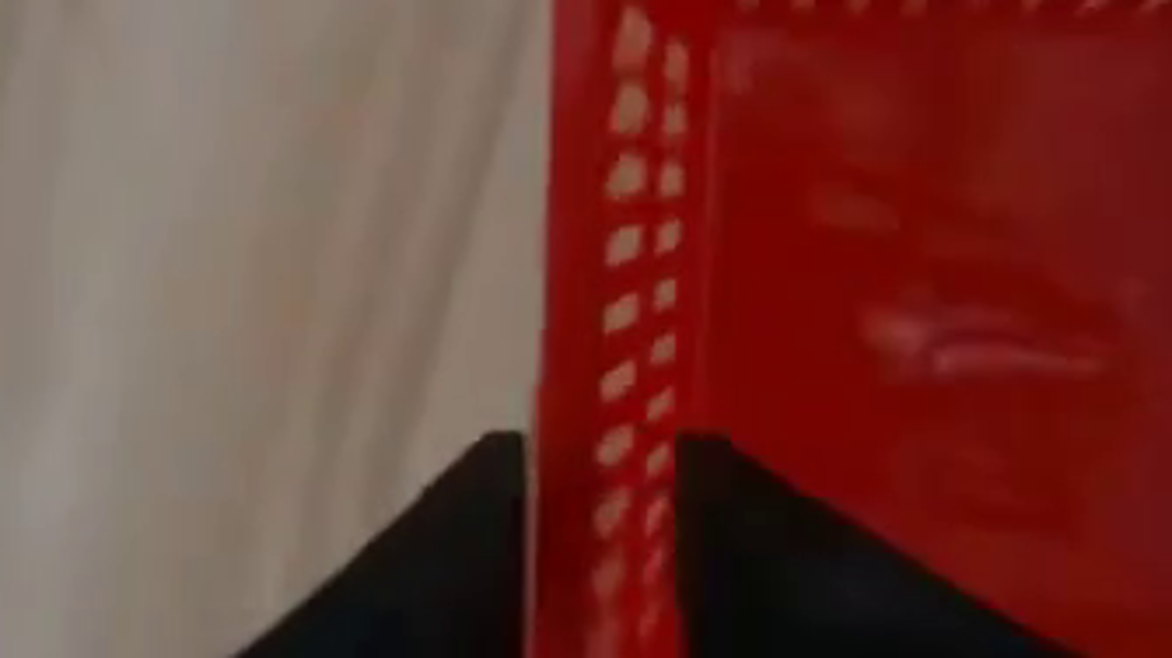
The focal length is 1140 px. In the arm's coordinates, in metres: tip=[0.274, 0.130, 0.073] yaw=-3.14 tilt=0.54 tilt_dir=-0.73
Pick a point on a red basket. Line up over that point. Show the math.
Red basket: at (1086, 82)
Going straight down, the gripper lands at: (767, 421)
Gap right in the picture ≈ 0.044 m
Gap up in the picture ≈ 0.049 m
Picture right, in the arm's axes = (cos(yaw), sin(yaw)) = (cos(-3.14), sin(-3.14)) = (-1.000, -0.002)
Picture up, in the arm's axes = (-sin(yaw), cos(yaw)) = (0.002, -1.000)
Move = gap right * picture right + gap up * picture up = 0.044 * (-1.000, -0.002) + 0.049 * (0.002, -1.000) = (-0.044, -0.049) m
New position = tip + move = (0.274, 0.130) + (-0.044, -0.049) = (0.230, 0.081) m
Length of the move = sqrt((-0.044)^2 + (-0.049)^2) = 0.066 m
Lined up already (within 0.02 m)? 0.066 >= 0.02, so no
